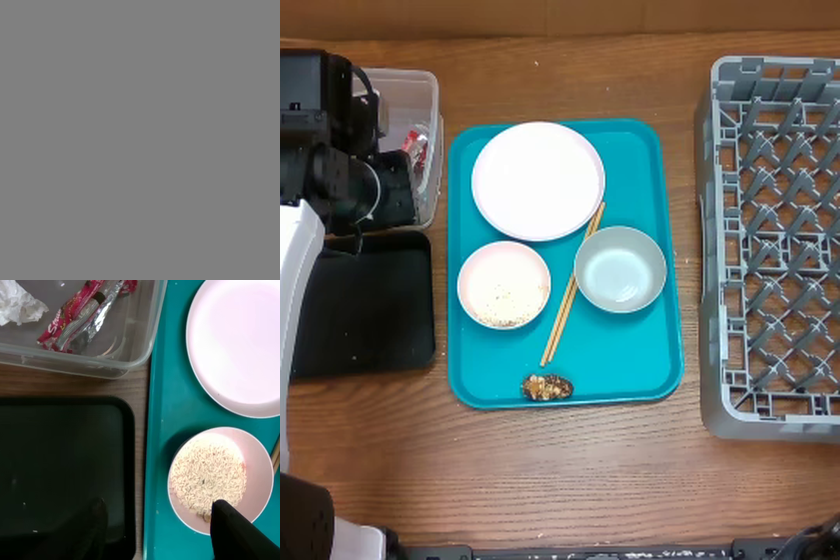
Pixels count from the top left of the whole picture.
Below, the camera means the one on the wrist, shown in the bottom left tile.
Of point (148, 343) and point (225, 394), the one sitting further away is point (225, 394).
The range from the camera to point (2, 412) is 11.2 in.
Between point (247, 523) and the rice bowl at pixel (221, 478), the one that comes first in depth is point (247, 523).
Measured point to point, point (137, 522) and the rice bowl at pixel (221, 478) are 4.5 in apart.
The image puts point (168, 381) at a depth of 11.8 in.
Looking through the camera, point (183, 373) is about 11.8 in away.
